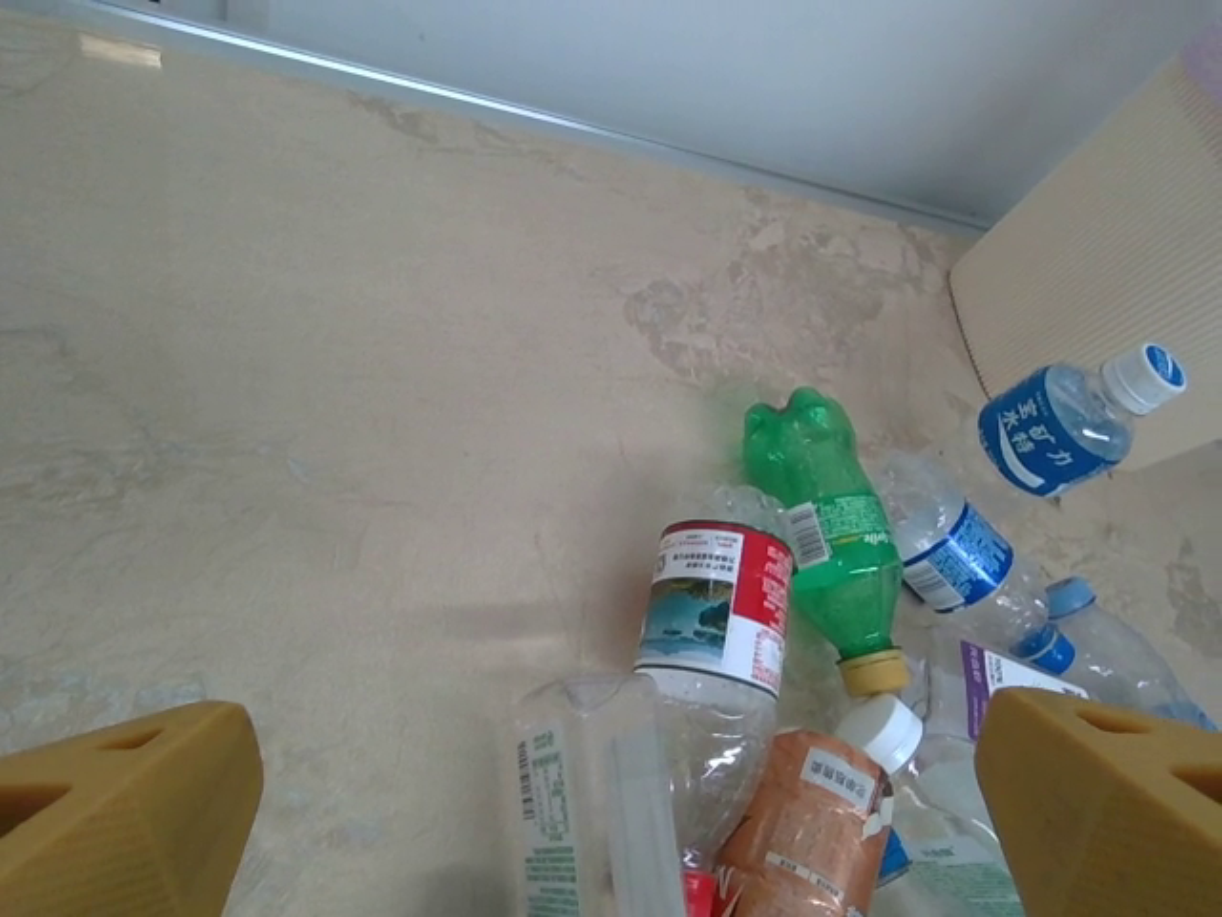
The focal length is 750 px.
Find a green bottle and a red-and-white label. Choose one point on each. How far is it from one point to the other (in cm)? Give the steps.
Green bottle: at (799, 447), depth ~ 39.0 cm
Red-and-white label: at (718, 600), depth ~ 30.5 cm
Difference across the image ~ 8.4 cm
Depth difference = 39.0 - 30.5 = 8.5 cm
Total distance = sqrt(difference across the image**2 + depth difference**2) = sqrt(8.4**2 + 8.5**2) = 12.0 cm
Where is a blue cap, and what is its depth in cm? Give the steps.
Location: (1051, 650)
Edges: (1027, 635), (1070, 664)
Span in pixels = sqrt((1070 - 1027)**2 + (664 - 635)**2) = 52 px
True span ~ 3.0 cm
Depth = focal length * true span / span in pixels = 750 * 3.0 / 52 = 43.3 cm
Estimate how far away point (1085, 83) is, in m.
0.689
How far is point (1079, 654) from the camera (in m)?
0.453
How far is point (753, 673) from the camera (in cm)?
29.7
